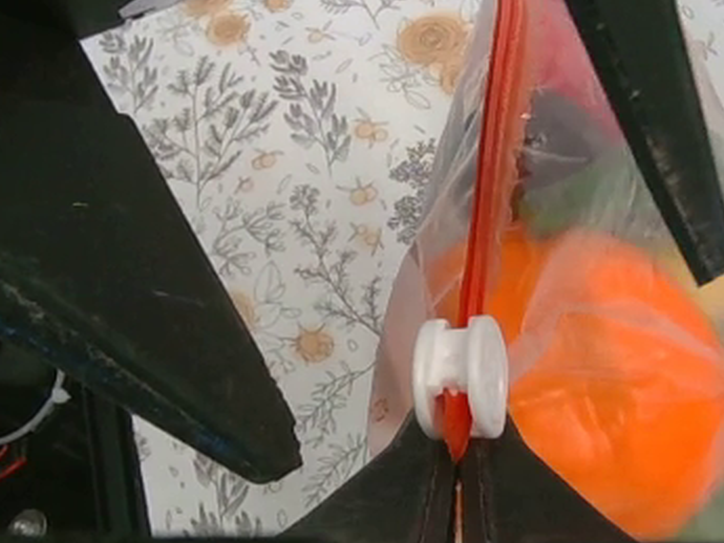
Q1. What's the distance to the spot at pixel <378, 460> from the camera position, in mm? Number only.
A1. 101

Q2. For this image, determine the depth of the spot at pixel <34, 504>. Answer in mm. Number only.
A2. 422

Q3. What depth would a depth sensor at the camera report for the spot at pixel <676, 45>, in mm? Number only.
A3. 82

Q4. Tell me the distance from the camera to the spot at pixel <378, 483>. Answer in mm. Number only.
A4. 94

